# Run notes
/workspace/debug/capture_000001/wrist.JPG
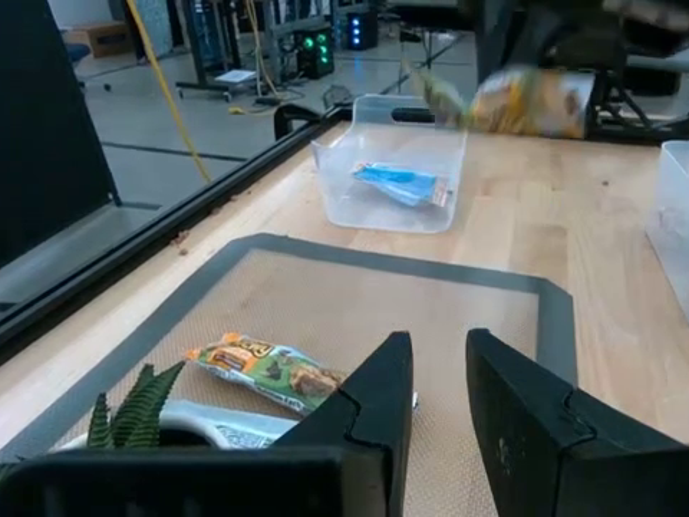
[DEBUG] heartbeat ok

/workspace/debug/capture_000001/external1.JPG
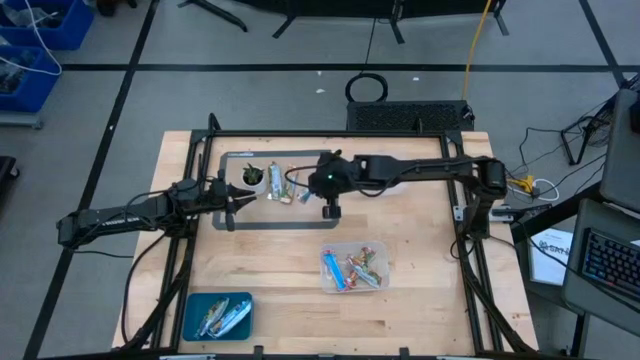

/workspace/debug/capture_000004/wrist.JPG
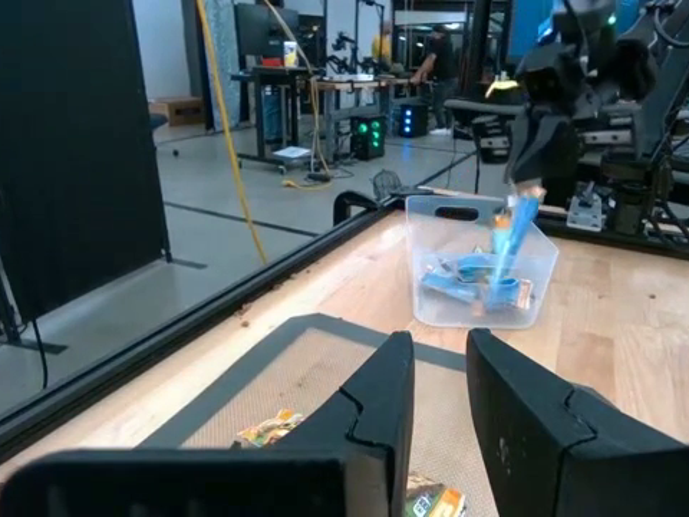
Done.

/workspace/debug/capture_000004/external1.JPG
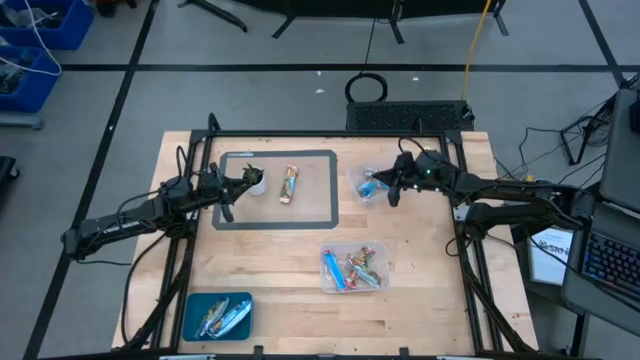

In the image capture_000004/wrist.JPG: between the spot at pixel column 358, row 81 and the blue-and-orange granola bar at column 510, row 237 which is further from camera The spot at pixel column 358, row 81 is farther.
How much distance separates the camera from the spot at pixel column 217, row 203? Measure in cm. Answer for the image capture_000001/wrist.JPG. 50.8 cm, roughly.
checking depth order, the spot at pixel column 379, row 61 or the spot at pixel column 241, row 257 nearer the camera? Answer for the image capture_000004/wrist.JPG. the spot at pixel column 241, row 257
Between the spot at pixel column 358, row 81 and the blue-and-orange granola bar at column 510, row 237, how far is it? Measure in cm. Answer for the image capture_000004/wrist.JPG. Somewhere around 469.7 cm.
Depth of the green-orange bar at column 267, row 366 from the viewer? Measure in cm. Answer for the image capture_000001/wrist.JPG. 27.1 cm from the camera.
